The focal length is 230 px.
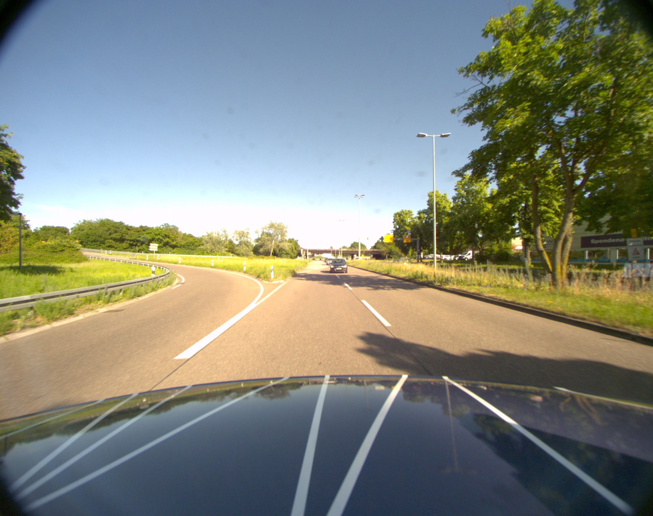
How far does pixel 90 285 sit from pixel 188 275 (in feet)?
42.9

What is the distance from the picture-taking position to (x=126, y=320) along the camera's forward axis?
689cm

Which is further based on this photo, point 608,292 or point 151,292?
point 151,292

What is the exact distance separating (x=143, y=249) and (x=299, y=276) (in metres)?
74.5

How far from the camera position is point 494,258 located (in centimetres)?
4964

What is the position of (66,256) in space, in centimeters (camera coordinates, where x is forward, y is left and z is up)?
(3332, 3797, 65)

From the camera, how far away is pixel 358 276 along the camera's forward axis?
19434 millimetres

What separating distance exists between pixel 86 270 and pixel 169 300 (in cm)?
1965

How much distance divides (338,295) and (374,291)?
2.11 metres

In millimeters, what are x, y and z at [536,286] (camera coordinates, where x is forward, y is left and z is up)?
(8129, -7403, -929)

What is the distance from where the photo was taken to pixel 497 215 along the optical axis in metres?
30.7

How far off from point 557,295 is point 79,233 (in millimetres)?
116303

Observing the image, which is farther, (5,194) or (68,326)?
(5,194)

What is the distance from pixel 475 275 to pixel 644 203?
60.3ft

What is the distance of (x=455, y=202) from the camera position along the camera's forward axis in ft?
134

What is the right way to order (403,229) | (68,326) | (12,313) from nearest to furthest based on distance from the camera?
1. (12,313)
2. (68,326)
3. (403,229)

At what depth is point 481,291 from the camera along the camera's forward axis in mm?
8616

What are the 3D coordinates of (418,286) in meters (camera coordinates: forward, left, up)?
(12.21, -4.84, -1.40)

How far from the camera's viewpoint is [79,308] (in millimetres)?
6844

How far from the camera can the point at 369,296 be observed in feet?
31.4

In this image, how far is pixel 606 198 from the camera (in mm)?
18946

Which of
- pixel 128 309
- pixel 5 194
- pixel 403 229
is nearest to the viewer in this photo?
pixel 128 309

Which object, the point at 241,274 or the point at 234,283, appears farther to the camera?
the point at 241,274
